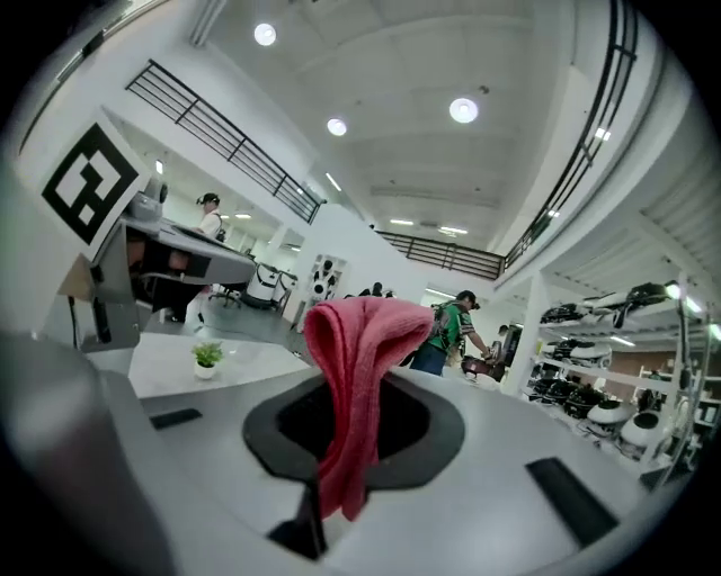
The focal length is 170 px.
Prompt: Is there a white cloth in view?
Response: no

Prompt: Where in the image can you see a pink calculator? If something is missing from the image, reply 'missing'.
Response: missing

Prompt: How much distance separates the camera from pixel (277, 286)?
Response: roughly 4.29 meters

